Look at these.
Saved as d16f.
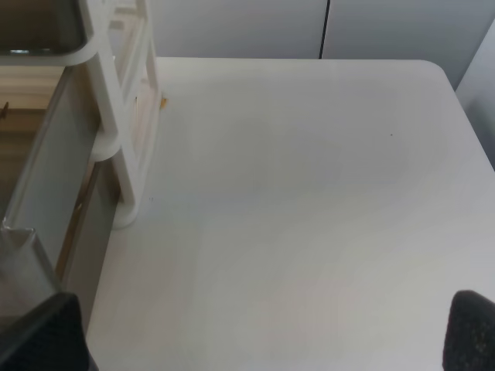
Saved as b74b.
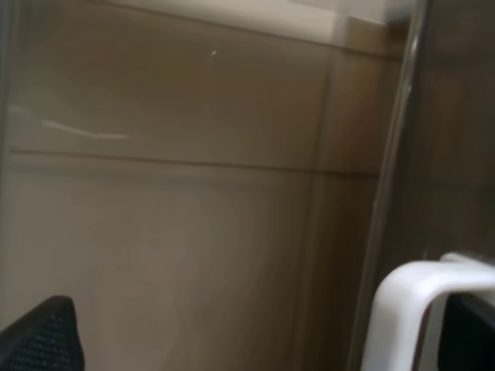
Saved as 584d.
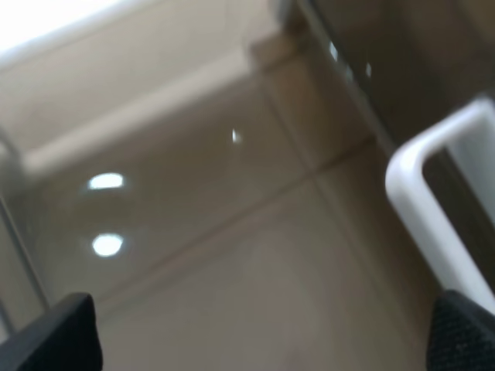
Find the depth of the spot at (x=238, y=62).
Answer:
26.5 centimetres.
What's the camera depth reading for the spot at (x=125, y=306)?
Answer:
23.6 centimetres.
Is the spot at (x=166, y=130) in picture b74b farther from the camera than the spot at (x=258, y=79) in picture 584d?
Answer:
No.
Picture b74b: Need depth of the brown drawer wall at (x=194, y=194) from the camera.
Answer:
23.0 centimetres.
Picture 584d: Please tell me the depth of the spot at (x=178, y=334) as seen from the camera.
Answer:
23.9 centimetres.
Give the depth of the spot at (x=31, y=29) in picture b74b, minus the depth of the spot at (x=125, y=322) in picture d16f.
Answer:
-20.1 centimetres.
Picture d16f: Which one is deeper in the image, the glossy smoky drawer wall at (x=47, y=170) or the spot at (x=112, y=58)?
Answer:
The spot at (x=112, y=58).
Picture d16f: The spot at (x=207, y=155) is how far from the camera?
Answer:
51.7 centimetres.
